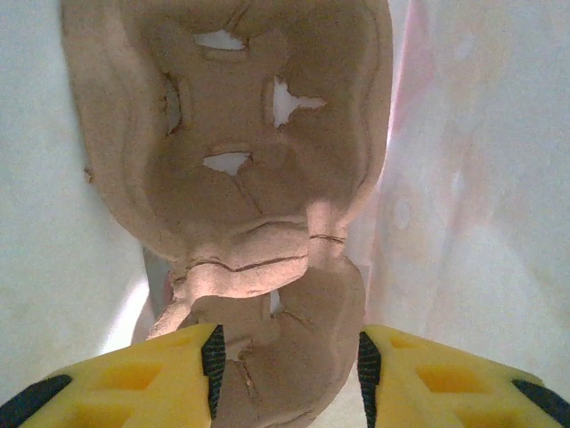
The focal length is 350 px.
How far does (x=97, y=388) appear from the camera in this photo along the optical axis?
60 mm

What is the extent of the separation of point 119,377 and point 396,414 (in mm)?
53

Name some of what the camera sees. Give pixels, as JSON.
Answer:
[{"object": "pulp carrier", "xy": [257, 179]}]

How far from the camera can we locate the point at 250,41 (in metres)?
0.137

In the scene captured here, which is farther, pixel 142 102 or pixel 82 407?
pixel 142 102

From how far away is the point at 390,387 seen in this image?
66mm

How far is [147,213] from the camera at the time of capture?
4.64 inches

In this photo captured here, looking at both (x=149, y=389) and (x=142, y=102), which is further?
(x=142, y=102)

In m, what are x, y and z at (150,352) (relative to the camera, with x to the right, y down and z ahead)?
(-0.028, 0.029, 0.072)

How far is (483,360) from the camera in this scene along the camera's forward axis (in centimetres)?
6.9

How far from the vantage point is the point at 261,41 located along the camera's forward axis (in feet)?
0.453

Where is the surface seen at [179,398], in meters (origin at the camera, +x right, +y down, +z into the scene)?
(-0.018, 0.032, 0.060)

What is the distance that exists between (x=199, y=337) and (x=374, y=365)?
0.040m

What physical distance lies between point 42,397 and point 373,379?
0.065 metres

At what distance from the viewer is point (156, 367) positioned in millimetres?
69

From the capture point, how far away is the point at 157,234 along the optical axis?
120mm

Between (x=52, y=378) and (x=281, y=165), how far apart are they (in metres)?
0.112
